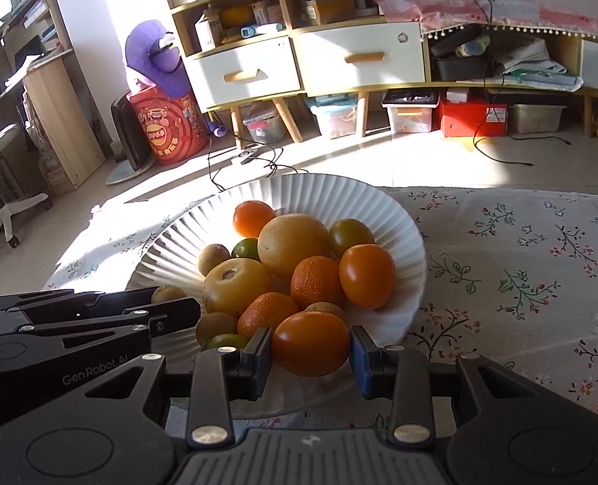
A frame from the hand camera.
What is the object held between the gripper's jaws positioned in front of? The held orange tomato is in front of the other produce on the plate.
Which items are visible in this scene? The scene shows a plate of assorted fruits and tomatoes, a floral cloth, a black gripper, a cabinet with drawers, storage boxes and a red container.
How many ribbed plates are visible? One plate
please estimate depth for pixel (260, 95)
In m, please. Around 1.047 meters
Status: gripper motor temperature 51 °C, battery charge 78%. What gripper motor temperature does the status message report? The reported gripper motor temperature is 51 °C.
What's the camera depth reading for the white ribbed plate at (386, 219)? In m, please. Around 0.232 meters
